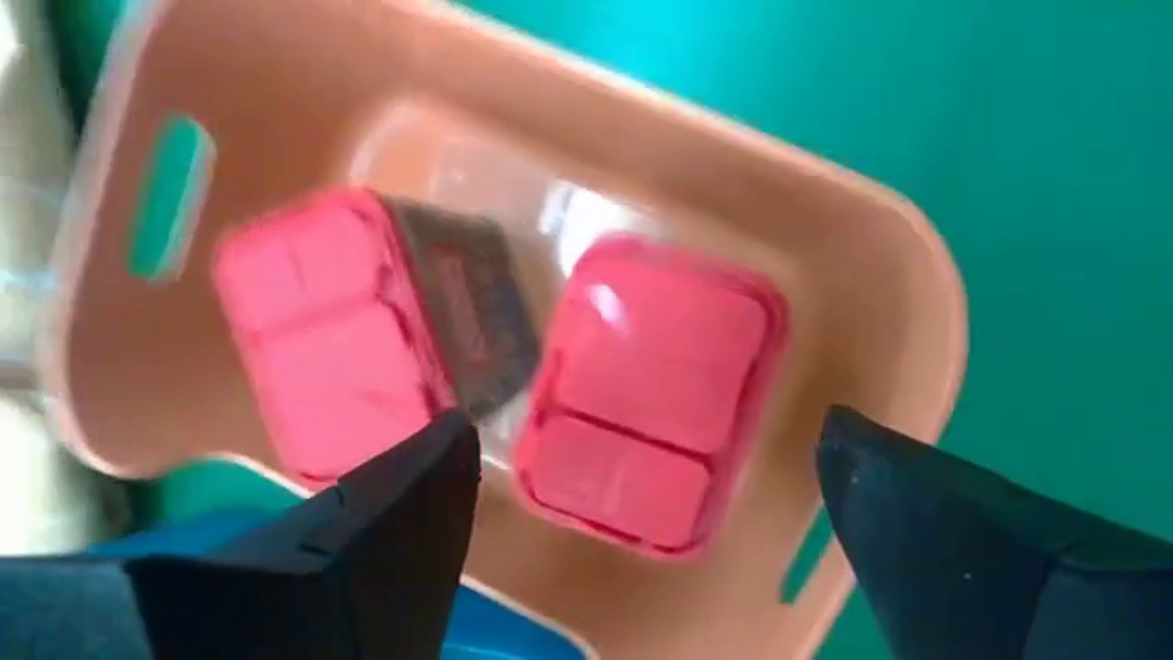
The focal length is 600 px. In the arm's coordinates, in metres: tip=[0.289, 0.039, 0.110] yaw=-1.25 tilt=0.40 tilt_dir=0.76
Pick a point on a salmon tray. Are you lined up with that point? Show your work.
Salmon tray: pixel (862, 257)
Going straight down, the gripper lands at: (652, 430)
Offset right in the picture ≈ 0.050 m
Offset up in the picture ≈ 0.038 m
Picture right, in the arm's axes = (cos(yaw), sin(yaw)) = (cos(-1.25), sin(-1.25)) = (0.315, -0.949)
Picture up, in the arm's axes = (-sin(yaw), cos(yaw)) = (0.949, 0.315)
Move = offset right × picture right + offset up × picture up = 0.050 × (0.315, -0.949) + 0.038 × (0.949, 0.315) = (0.052, -0.035) m
Goal = tip + move = (0.289, 0.039) + (0.052, -0.035) = (0.341, 0.004) m
Distance to move = √(0.052² + (-0.035)²) = 0.063 m
Lined up (within 0.02 m)? 0.063 ≥ 0.02, so no
